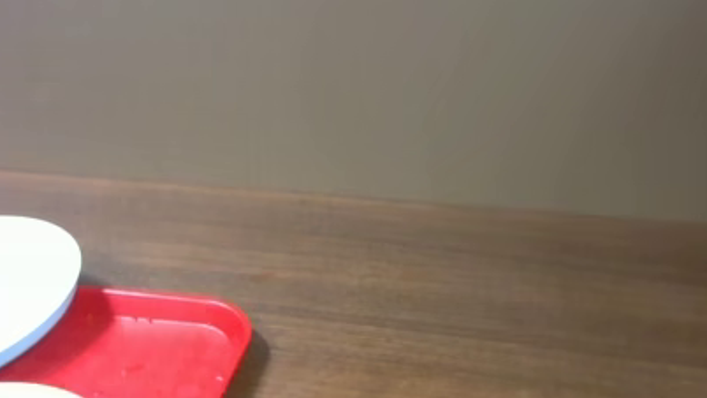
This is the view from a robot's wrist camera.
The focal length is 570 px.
### Estimate depth: the surface at (194,129). Give it in centimeters. Just the number.
64.2

### Estimate depth: the surface at (310,256). Give it in centimeters. Just the number.
51.7

### Estimate depth: the surface at (224,159). Give it in centimeters. Just the number.
65.1

### Estimate depth: the surface at (139,201). Give it in centimeters. Just the number.
62.4

### Estimate depth: the surface at (324,191). Give it in centimeters. Just the number.
64.5

### Estimate depth: the surface at (430,254). Give it in centimeters. Just the number.
52.2

### Given 30 cm, is the surface at (21,66) nearer the camera than that?
No

### Distance of the surface at (310,256) relative to the surface at (194,129) in centimeters? Just the number.
22.3

